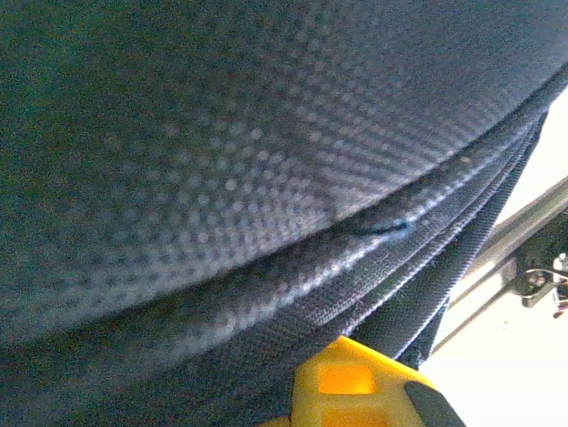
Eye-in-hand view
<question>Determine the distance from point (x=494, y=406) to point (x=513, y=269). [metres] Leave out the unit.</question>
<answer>0.15</answer>
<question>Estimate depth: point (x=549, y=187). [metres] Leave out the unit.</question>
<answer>0.32</answer>
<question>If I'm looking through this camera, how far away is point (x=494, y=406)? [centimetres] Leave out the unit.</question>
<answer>36</answer>
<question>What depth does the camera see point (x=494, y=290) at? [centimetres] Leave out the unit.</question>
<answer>31</answer>
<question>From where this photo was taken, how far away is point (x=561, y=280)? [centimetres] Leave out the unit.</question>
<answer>36</answer>
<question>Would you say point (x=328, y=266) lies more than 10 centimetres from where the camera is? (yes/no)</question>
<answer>No.</answer>
